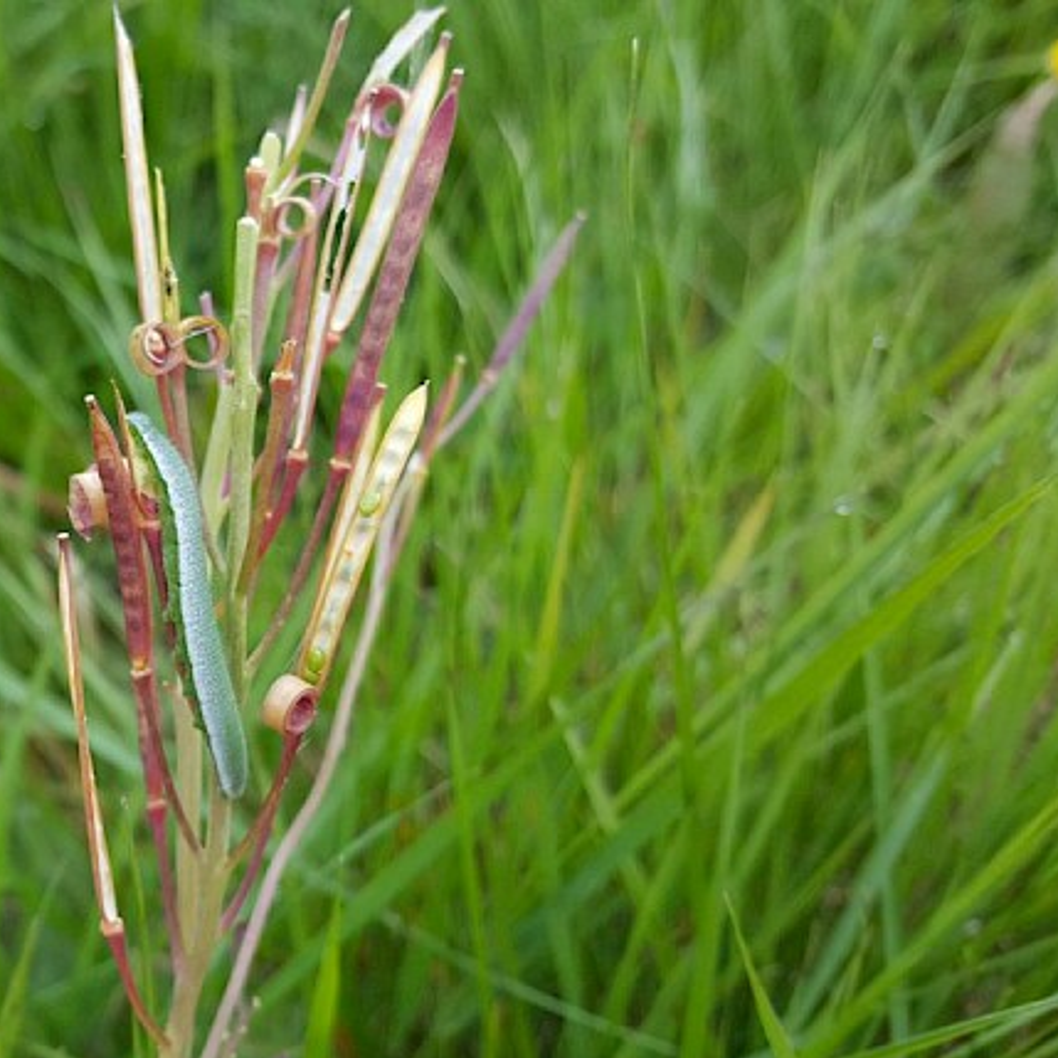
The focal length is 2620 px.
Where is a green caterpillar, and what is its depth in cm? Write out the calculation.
Location: (198, 610)
Edges: (139, 413), (237, 792)
Size in pixels = sqrt((237 - 139)^2 + (792 - 413)^2) = 391 px
Physical size: about 2.9 cm
Depth = focal length * physical size / size in pixels = 2620 * 2.9 / 391 = 19.4 cm
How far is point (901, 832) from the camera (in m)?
0.27
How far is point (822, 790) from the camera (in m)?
0.29
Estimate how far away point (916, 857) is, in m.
0.28
